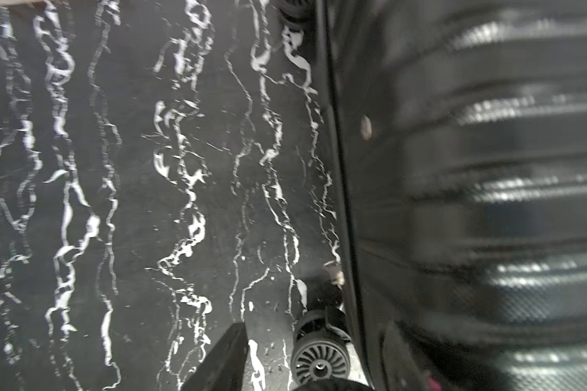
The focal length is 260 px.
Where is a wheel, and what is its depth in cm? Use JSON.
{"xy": [319, 361], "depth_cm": 21.8}
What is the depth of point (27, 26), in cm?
28.9
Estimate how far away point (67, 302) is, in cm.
26.2
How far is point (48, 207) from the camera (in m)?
0.270
